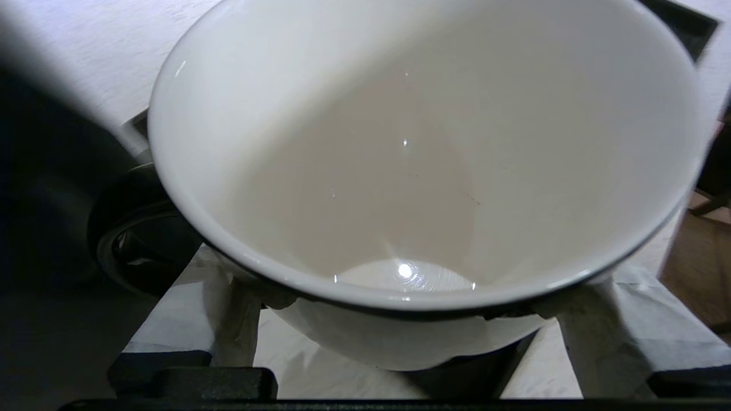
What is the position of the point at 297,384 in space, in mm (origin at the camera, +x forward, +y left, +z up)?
(177, 33, -83)

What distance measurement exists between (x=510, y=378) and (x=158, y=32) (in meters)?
0.349

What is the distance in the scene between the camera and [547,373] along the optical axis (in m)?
0.179

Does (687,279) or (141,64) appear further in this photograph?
(687,279)

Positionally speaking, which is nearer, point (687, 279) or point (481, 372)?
point (481, 372)

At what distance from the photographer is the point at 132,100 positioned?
0.265 m

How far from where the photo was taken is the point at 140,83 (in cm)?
27.2

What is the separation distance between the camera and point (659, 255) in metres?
0.217

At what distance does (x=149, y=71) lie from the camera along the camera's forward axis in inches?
10.95

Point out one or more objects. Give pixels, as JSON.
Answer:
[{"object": "cup", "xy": [422, 172]}]

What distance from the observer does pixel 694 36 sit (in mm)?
301

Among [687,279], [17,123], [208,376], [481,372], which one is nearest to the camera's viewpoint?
[208,376]

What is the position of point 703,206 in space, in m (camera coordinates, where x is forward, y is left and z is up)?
(1.041, -0.951, 0.013)

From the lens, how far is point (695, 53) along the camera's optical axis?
0.293 meters

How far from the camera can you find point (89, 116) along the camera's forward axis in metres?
0.259

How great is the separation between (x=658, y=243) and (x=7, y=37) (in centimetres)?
48.8

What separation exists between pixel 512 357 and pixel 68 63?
0.363m

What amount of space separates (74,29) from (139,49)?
60 mm
